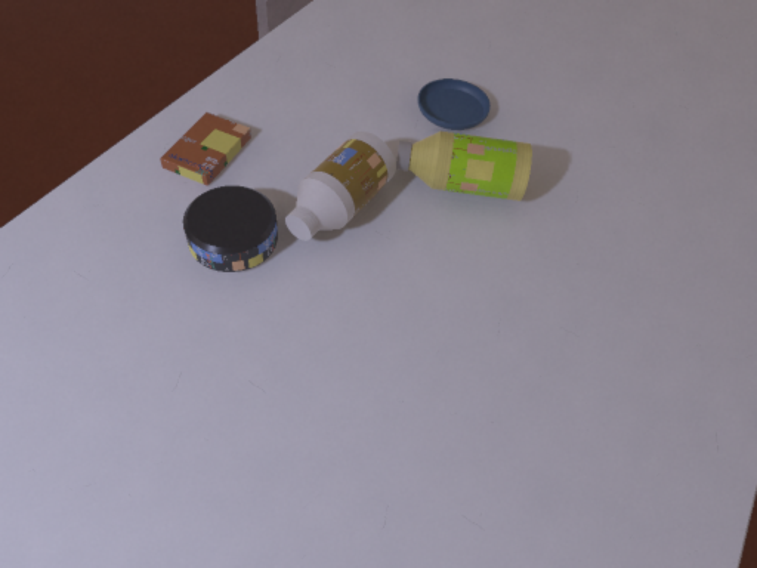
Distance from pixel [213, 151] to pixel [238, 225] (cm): 12.7 centimeters
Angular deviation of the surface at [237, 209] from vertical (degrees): 90°
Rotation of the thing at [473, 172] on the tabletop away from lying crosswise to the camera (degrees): 7°
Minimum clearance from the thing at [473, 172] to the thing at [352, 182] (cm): 0.6 centimeters
